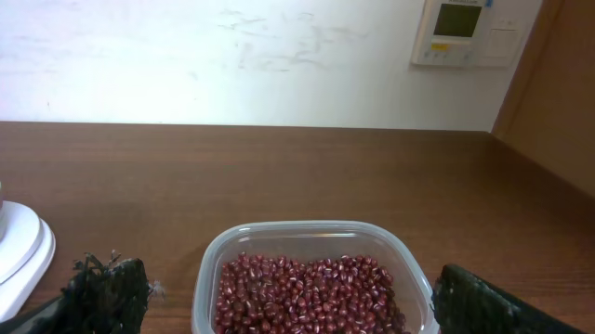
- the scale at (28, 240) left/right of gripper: left
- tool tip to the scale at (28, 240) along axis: 14.1 cm
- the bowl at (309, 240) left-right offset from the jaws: 1.1 cm to the right
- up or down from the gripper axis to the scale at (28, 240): down
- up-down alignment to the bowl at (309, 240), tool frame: 9.5 cm down
